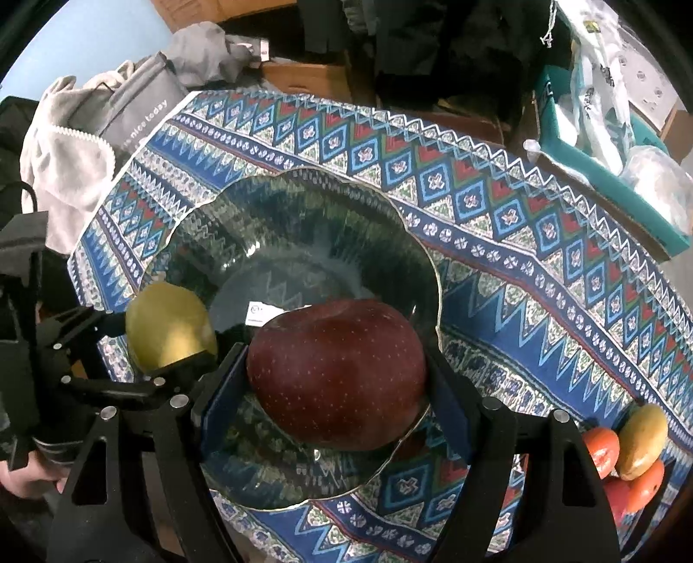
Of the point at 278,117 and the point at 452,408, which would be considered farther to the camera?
the point at 278,117

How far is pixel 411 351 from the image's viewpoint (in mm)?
90

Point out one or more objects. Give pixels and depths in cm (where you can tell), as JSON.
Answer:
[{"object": "bag", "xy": [87, 134]}, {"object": "teal box", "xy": [607, 164]}, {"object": "yellow-green apple", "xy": [169, 328], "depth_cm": 14.8}, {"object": "blue patterned tablecloth", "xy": [541, 277], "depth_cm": 15.0}, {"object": "dark red apple", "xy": [338, 372], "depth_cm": 8.0}]

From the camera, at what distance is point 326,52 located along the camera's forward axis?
0.391 m

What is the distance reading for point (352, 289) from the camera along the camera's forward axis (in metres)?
0.194

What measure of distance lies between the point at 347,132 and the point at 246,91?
7.65 inches

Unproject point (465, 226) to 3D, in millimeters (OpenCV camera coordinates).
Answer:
(103, -43, 190)

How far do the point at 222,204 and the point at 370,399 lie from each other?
23.4cm

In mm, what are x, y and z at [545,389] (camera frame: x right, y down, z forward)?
(150, 78, 135)

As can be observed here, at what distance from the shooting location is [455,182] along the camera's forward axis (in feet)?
0.655

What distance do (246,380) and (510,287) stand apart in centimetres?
17.0

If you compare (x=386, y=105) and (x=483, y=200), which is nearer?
(x=483, y=200)

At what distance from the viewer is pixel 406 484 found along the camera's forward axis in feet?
0.423

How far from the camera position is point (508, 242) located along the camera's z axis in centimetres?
16.8

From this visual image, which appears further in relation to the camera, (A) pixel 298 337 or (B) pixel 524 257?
(B) pixel 524 257

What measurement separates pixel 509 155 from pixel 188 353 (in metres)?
0.300

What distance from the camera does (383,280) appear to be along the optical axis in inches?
6.84

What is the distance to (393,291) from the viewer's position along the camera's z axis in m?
0.164
